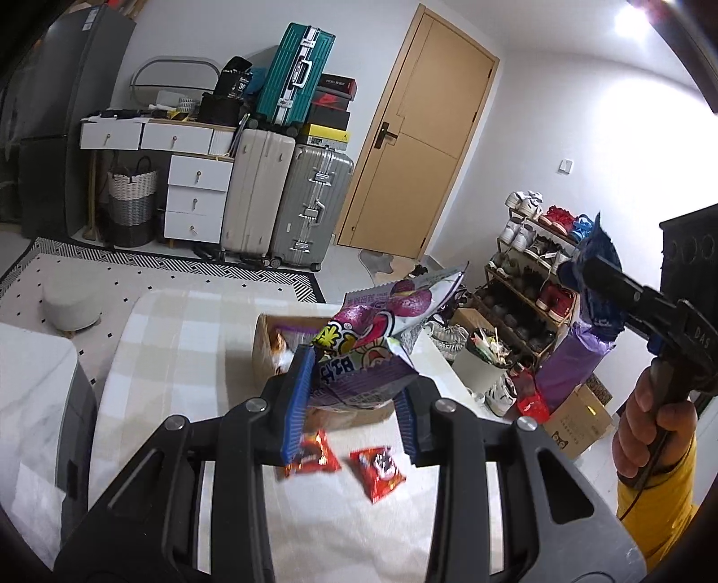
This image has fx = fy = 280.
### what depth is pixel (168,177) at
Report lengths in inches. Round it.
Roughly 45 inches from the viewpoint.

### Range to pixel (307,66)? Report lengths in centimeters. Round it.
110 centimeters or so.

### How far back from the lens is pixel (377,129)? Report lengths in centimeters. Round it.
I'd say 189 centimeters.

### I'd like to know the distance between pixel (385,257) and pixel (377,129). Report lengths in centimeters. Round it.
My estimate is 112 centimeters.

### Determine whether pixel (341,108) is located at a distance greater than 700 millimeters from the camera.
yes

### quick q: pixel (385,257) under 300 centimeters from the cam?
yes

